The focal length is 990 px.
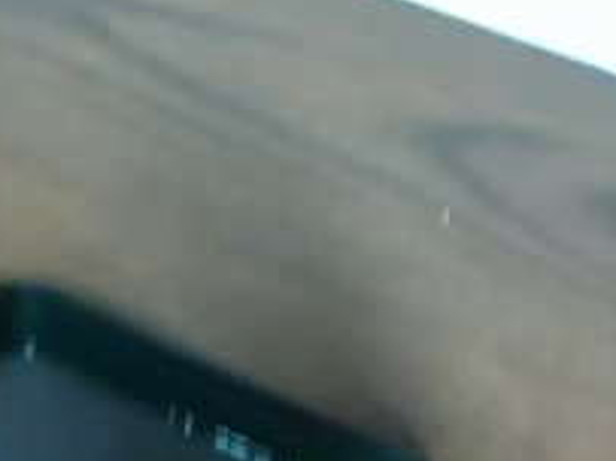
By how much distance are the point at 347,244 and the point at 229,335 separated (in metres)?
0.073

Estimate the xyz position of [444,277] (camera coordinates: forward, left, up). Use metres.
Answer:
(0.436, -0.058, -0.020)

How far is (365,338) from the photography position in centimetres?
40.9

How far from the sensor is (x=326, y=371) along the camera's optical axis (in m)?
0.396

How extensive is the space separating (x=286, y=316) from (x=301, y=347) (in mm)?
15

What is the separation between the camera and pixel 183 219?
1.401ft

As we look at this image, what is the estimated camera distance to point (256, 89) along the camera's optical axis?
1.588 feet

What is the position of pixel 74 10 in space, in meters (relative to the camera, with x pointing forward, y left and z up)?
(0.493, 0.120, 0.112)

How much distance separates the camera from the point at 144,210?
42.5 cm

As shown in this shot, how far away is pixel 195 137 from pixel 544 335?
6.98 inches

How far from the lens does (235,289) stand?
0.410 meters

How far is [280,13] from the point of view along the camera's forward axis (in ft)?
1.710

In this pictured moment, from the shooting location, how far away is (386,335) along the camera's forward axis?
41.2 cm

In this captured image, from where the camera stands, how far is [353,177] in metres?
0.461

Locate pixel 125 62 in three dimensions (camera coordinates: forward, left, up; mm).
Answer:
(479, 90, 83)
